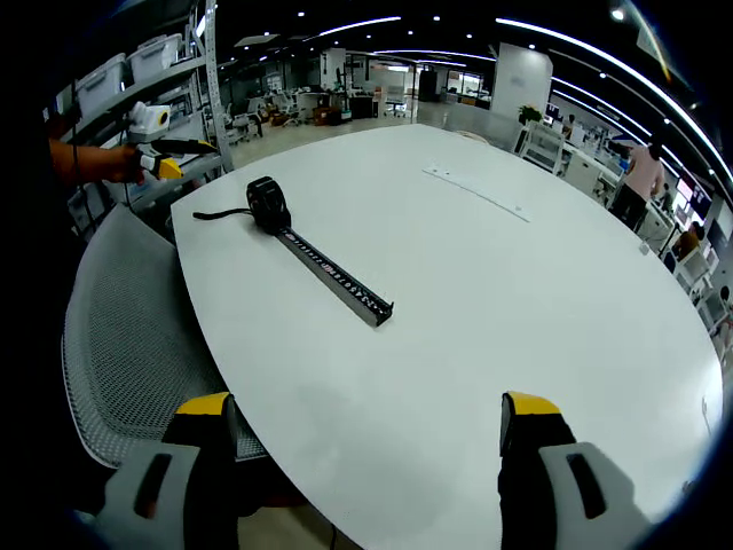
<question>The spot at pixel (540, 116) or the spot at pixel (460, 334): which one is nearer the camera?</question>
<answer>The spot at pixel (460, 334).</answer>
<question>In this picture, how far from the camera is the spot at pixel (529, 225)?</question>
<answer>16.6 in.</answer>
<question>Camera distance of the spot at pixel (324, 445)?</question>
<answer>7.0 in.</answer>
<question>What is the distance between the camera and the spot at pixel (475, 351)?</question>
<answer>9.6 in.</answer>
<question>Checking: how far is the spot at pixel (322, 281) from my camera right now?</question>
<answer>12.0 in.</answer>
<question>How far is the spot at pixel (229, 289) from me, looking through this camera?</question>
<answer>11.6 in.</answer>
